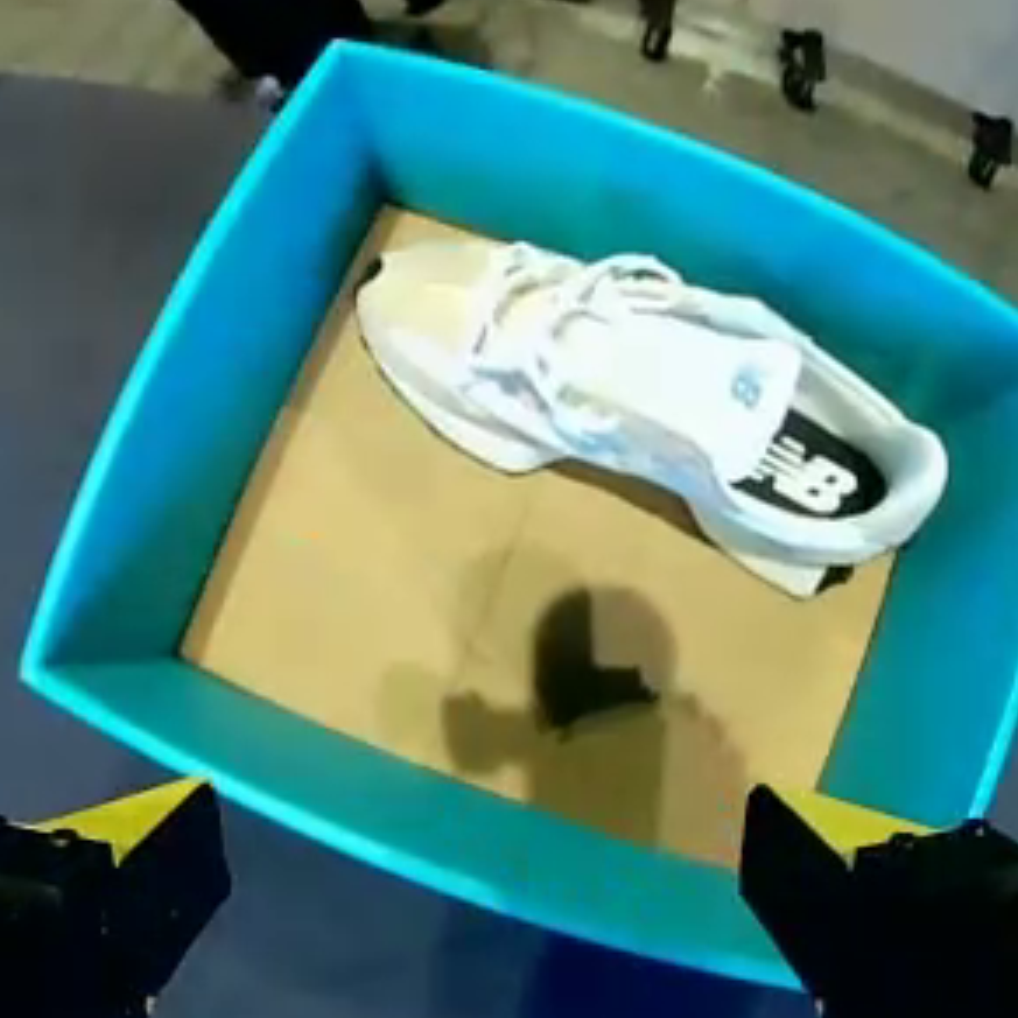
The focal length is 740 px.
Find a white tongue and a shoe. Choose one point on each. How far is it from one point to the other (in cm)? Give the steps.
White tongue: at (722, 390), depth: about 27.9 cm
Shoe: at (533, 355), depth: about 29.2 cm
Difference in the image plane: about 7.6 cm
Depth difference = 29.2 - 27.9 = 1.3 cm
Total distance = sqrt(difference in the image plane^2 + depth difference^2) = sqrt(7.6^2 + 1.3^2) = 7.7 cm
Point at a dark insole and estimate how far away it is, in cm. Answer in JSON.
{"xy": [813, 477], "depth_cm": 33.7}
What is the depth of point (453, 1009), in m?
0.35
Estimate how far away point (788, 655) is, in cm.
37.4
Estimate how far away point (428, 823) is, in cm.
27.6
